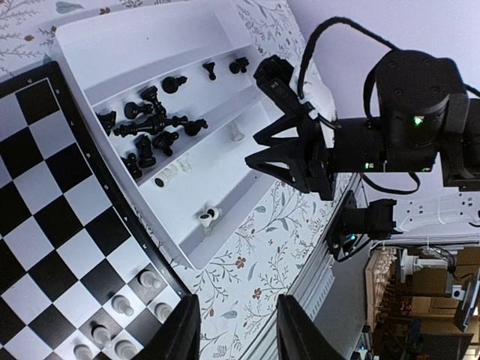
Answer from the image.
The white two-compartment tray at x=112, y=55 vs. the white plastic chessman at x=121, y=304 — which is nearer the gripper?
=> It's the white plastic chessman.
